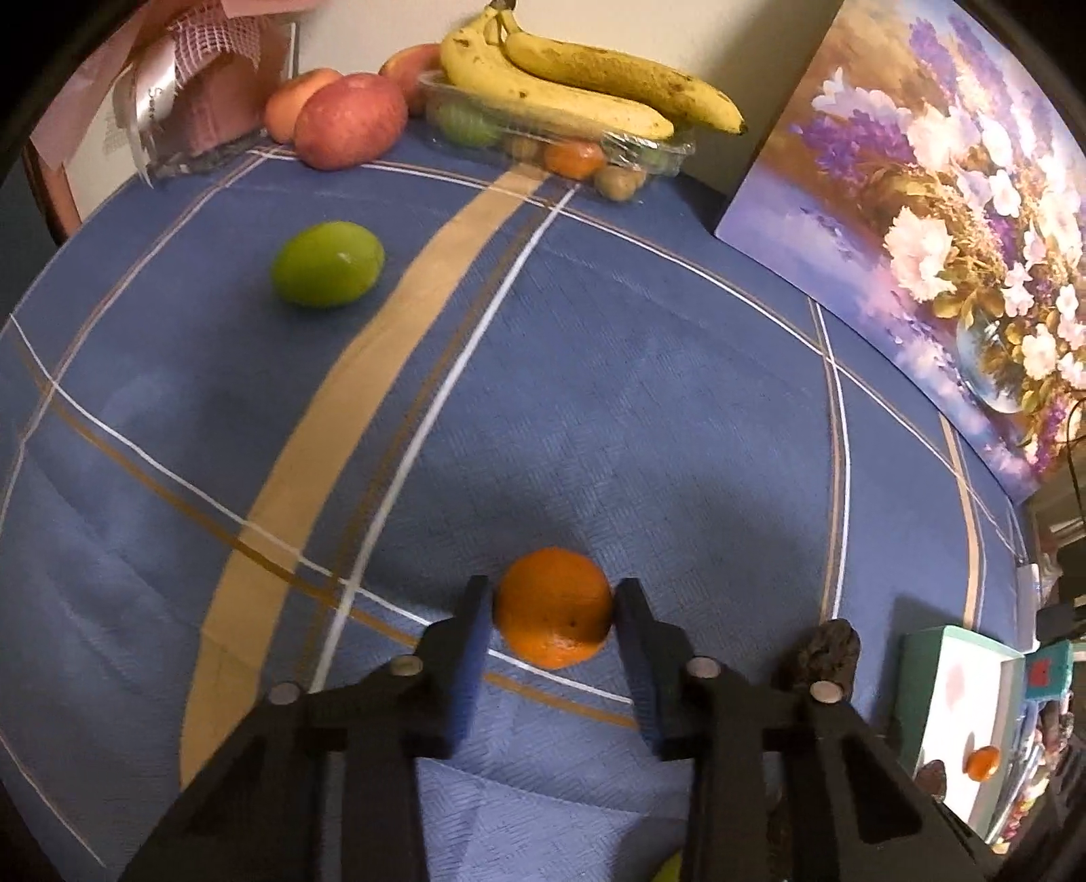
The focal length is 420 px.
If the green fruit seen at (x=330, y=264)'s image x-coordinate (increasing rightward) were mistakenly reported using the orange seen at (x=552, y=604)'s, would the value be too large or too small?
Too large.
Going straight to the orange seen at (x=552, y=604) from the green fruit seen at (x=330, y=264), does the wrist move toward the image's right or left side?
Right.
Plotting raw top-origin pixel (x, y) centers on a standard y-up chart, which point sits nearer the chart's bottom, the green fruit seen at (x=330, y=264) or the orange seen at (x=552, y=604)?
The green fruit.
